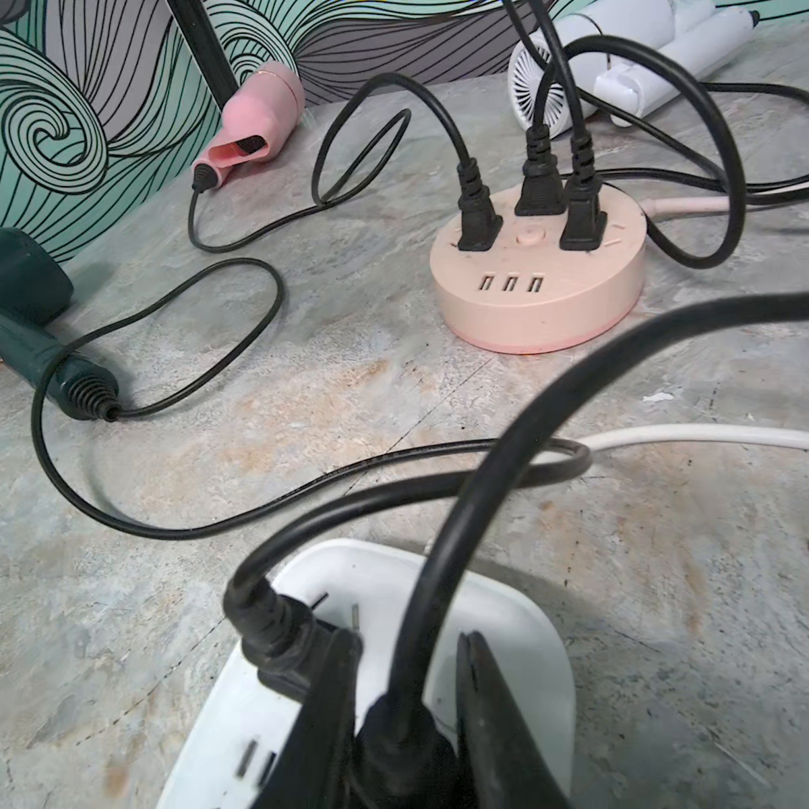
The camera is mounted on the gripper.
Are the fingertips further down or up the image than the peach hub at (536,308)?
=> down
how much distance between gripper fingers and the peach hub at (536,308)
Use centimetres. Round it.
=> 15
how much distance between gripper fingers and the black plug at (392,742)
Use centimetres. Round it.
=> 3
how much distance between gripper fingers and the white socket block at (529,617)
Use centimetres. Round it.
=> 4
